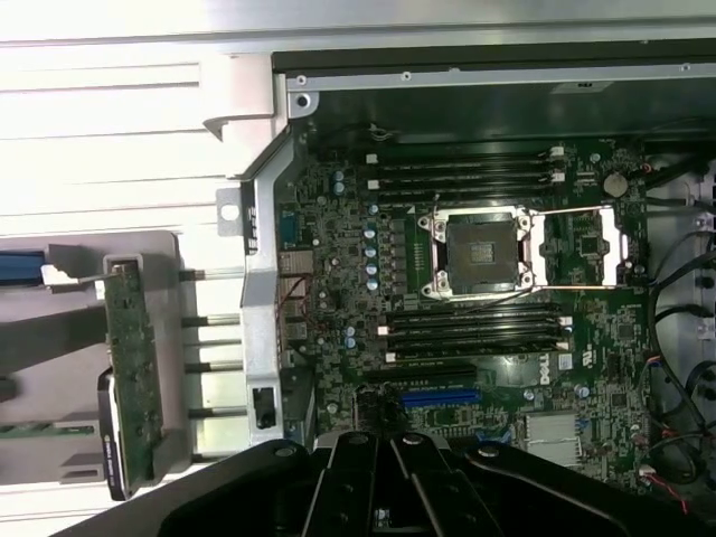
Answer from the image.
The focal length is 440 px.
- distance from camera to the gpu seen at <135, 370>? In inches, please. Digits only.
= 12.6
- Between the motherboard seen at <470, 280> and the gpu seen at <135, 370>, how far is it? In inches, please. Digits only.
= 10.5
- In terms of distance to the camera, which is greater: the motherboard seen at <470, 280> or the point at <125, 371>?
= motherboard seen at <470, 280>
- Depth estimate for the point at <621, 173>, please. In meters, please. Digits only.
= 0.362
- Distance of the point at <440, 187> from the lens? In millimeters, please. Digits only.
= 358
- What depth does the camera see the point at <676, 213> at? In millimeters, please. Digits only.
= 378
